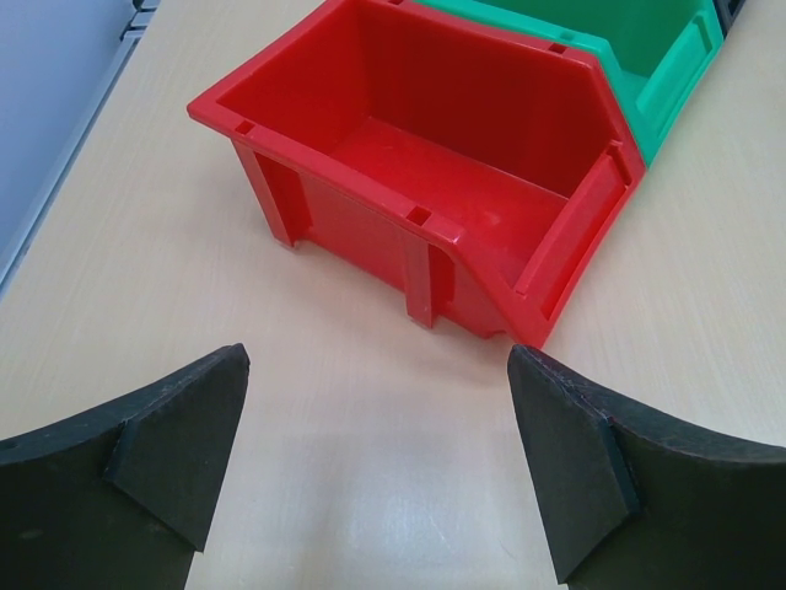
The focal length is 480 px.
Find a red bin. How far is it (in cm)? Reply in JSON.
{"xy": [457, 154], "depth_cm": 28.7}
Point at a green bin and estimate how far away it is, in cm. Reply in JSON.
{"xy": [656, 46], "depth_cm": 29.3}
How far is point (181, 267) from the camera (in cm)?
26.6
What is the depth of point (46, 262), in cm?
27.7
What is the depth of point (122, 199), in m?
0.298
